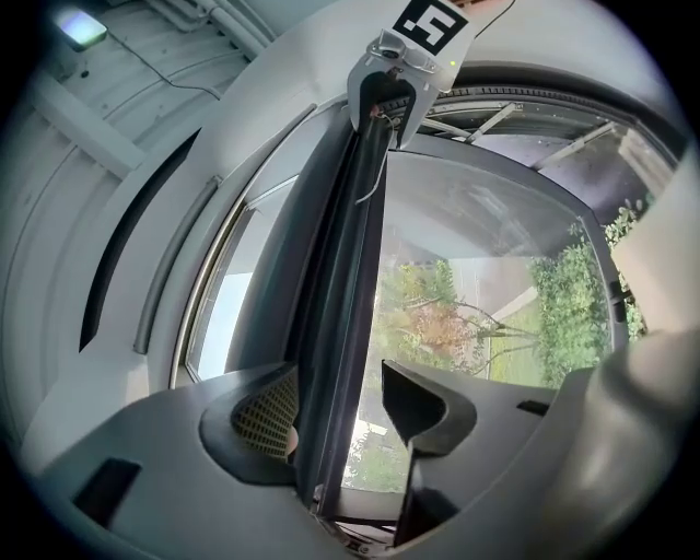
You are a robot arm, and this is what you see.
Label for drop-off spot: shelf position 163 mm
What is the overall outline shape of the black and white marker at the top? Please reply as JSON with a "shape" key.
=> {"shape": "square"}
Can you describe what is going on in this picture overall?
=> This is a round, fisheye view from a gripper, with its grey jaws at the bottom and another pale device bearing a black and white square marker at the top. A long dark frame edge runs between them, beside a glass pane with green plants and a tree showing in it. A pale panelled surface with a glowing light is on the left.
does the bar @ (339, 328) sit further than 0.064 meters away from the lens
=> Yes
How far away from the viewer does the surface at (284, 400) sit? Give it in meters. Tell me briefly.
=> The estimated depth of the surface at (284, 400) from the camera is 0.089 meters.
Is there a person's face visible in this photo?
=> No, none is visible.
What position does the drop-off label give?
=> 163 mm
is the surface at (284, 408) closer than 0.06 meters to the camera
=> No
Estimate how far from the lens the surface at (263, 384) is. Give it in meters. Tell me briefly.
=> Looking through the camera, the surface at (263, 384) is about 0.071 meters away.
